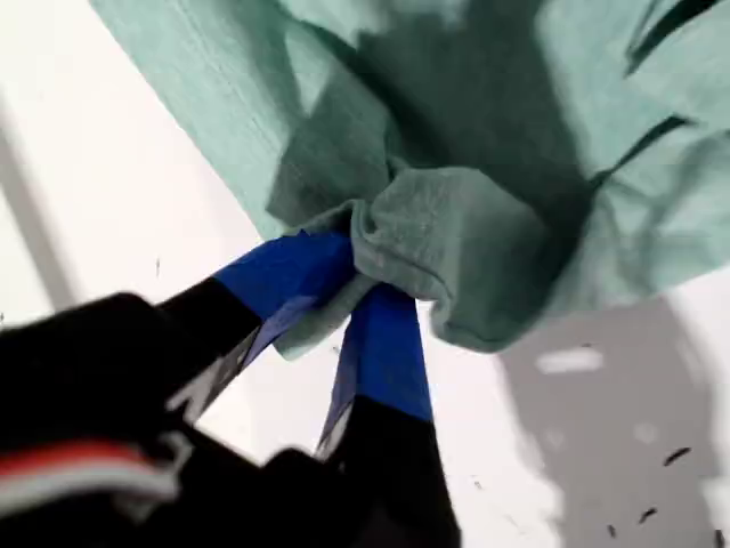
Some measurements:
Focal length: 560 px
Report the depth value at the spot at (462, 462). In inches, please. The spot at (462, 462) sits about 8.9 in away.
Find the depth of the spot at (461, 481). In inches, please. Estimated at 9.1 in.
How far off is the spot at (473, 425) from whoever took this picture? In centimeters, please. It's 21.8 cm away.
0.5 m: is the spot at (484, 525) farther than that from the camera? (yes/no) no
